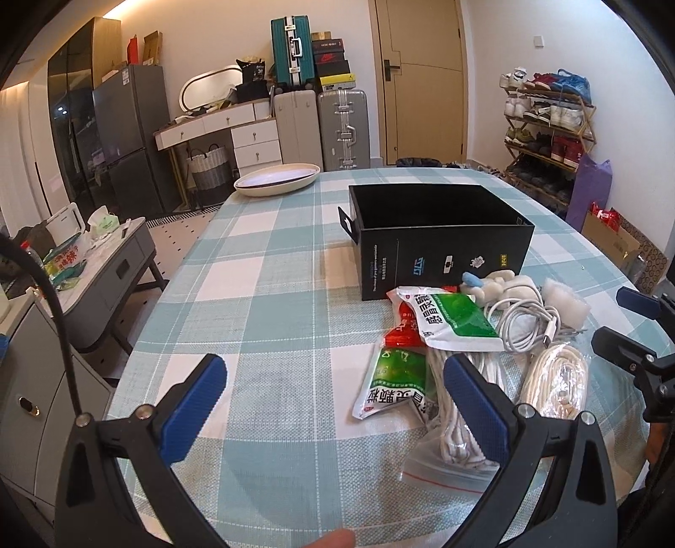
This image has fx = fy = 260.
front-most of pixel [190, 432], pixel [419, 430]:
Pixel [190, 432]
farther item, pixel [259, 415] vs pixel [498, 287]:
Pixel [498, 287]
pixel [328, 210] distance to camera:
41.8 centimeters
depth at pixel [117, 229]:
78.7 centimeters
